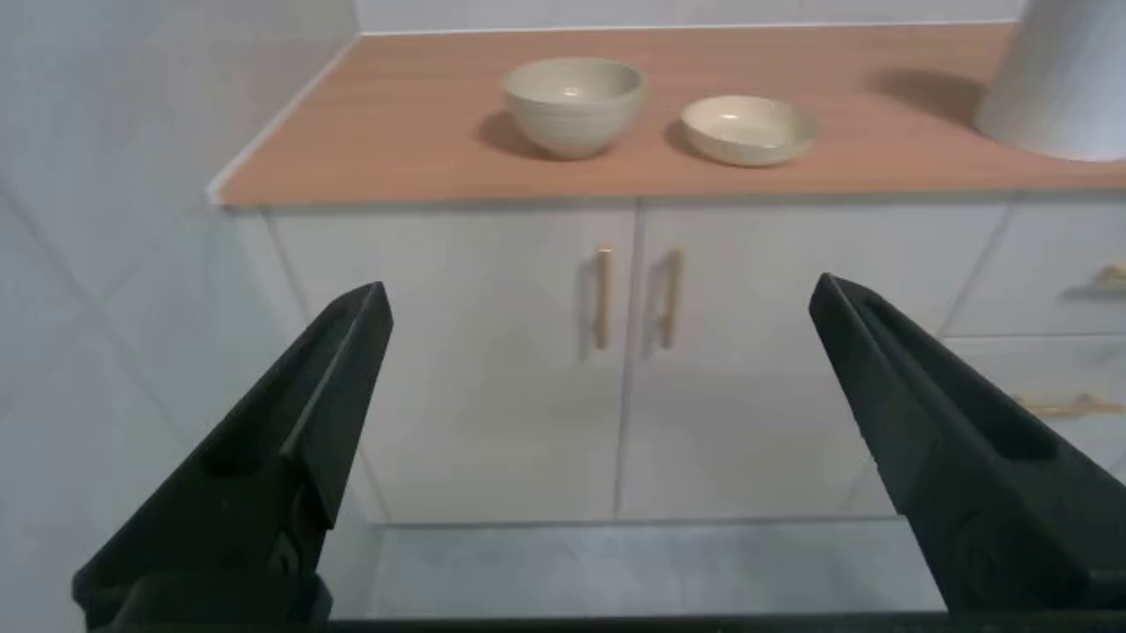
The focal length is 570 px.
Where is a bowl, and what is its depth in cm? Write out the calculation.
Location: (576, 106)
Endpoints: (507, 108), (637, 108)
Apparent span = 637 - 507 = 130 px
True span ≈ 12.4 cm
Distance from the camera = focal length × true span / apparent span = 570 × 12.4 / 130 = 54.4 cm
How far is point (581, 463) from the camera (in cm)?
87.2
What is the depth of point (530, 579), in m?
1.032
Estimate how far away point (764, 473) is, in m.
0.892
